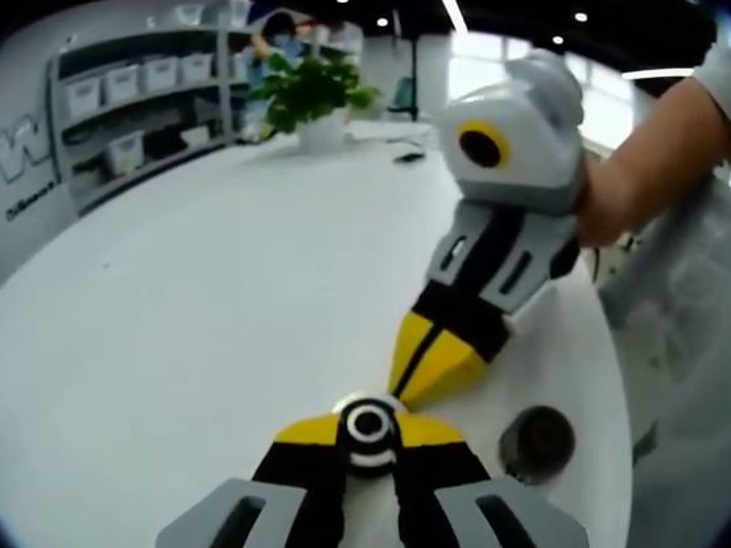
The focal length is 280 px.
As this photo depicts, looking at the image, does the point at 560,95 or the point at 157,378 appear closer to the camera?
the point at 560,95

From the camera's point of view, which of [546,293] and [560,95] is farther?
[546,293]

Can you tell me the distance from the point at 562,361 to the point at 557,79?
180mm

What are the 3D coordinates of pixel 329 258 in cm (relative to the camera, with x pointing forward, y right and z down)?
(27.1, -3.5, -1.5)

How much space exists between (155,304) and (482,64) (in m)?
5.223

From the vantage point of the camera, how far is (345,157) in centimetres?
66.0

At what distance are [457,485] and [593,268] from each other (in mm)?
326

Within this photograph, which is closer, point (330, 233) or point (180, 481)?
point (180, 481)

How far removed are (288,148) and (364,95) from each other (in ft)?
1.068

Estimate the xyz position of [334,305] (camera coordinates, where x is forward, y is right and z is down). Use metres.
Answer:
(0.215, -0.024, 0.024)

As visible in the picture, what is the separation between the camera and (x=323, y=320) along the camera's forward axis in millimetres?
202

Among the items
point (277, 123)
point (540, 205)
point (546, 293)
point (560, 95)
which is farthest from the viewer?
point (277, 123)

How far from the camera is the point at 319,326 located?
0.197 m

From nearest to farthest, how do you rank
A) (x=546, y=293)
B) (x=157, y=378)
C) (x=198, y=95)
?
(x=157, y=378)
(x=546, y=293)
(x=198, y=95)

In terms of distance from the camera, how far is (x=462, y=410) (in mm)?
140

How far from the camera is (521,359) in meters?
0.166

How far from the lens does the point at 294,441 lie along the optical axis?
0.081 meters

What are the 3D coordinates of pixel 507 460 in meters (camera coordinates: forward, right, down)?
(0.105, 0.071, 0.092)

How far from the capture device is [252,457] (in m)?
0.116

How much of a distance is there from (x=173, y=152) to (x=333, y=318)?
240.3 centimetres

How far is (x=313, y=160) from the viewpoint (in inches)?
25.82

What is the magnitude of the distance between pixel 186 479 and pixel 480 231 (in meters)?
0.221

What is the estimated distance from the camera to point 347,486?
4.18 inches
